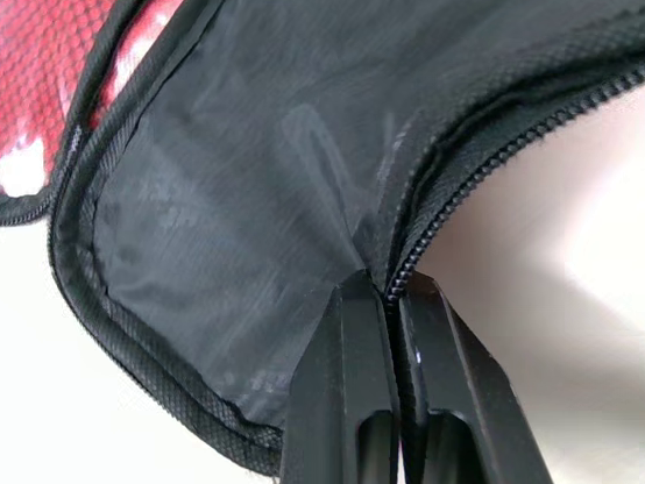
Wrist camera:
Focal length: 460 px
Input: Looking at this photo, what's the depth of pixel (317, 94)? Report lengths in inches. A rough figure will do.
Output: 5 in
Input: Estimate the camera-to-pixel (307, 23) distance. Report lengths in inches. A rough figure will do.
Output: 5 in
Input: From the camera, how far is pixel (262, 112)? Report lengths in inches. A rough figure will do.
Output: 5 in
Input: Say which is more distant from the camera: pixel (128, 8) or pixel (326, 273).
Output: Pixel (128, 8)
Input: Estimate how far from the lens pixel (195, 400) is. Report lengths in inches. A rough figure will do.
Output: 5 in
